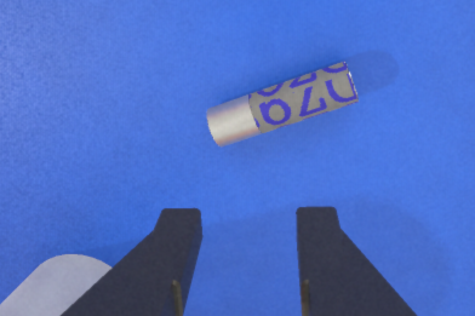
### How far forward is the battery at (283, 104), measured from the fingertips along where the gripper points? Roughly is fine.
Approx. 0.06 meters.

